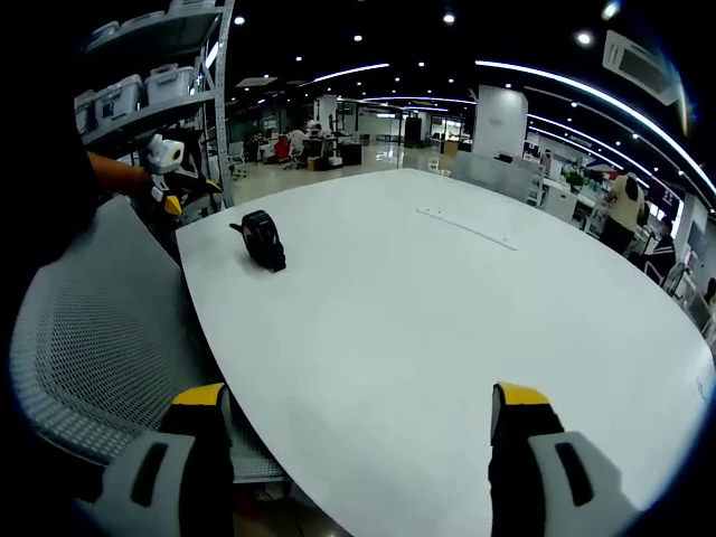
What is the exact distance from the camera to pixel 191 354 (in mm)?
239

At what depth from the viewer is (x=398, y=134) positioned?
16.947 ft

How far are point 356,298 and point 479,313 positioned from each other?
0.589ft

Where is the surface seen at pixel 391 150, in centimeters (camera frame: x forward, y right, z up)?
(513.6, 71.9, 304.7)

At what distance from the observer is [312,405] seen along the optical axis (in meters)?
0.200

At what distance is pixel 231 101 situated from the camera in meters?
4.331

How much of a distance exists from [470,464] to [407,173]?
3.831ft

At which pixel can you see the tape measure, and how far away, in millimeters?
(264,239), 362 millimeters

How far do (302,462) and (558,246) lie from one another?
78.2 centimetres

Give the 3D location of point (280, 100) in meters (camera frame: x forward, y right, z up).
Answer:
(4.848, -2.207, 4.794)

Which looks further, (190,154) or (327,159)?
(327,159)

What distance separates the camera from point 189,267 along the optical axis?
15.20 inches

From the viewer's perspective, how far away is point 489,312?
30.9 cm

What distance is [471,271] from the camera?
39.5 cm

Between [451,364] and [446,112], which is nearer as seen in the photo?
[451,364]

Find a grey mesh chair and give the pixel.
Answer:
(102, 336)

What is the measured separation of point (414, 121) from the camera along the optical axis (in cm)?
501.9

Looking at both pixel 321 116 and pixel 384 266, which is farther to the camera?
pixel 321 116

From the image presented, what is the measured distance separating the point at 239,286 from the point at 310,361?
187mm
